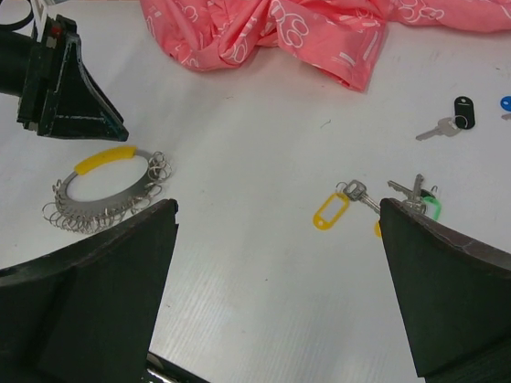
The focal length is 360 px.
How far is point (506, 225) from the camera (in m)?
0.367
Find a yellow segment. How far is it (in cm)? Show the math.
Location: (124, 152)
Edge pixels: (74, 169), (136, 148)
Span in pixels = sqrt((136 - 74)^2 + (169 - 148)^2) = 65 px
Actual span ≈ 8.4 cm
Depth = focal length * actual span / span in pixels = 360 * 8.4 / 65 = 46.5 cm
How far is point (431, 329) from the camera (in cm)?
9.9
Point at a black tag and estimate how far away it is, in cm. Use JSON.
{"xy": [463, 104], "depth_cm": 43.4}
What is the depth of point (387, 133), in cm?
43.0
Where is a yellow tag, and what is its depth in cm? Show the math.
Location: (335, 205)
Edge pixels: (317, 227), (344, 195)
Span in pixels = sqrt((344 - 317)^2 + (227 - 195)^2) = 42 px
Actual span ≈ 4.8 cm
Depth = focal length * actual span / span in pixels = 360 * 4.8 / 42 = 41.1 cm
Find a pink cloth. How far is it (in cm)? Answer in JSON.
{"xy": [320, 3], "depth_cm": 47.6}
